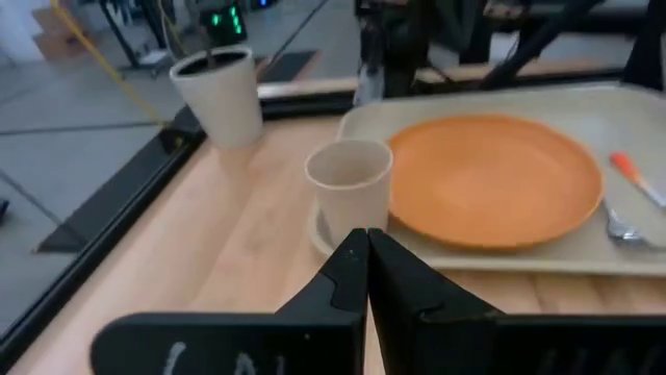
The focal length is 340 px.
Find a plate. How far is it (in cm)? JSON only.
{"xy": [497, 181], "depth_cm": 40.5}
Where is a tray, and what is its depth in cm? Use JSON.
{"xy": [611, 115], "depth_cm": 47.3}
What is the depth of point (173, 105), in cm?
309.8
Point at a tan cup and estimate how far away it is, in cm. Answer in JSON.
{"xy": [348, 167], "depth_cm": 35.1}
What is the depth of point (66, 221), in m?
1.937
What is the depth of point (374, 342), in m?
0.286
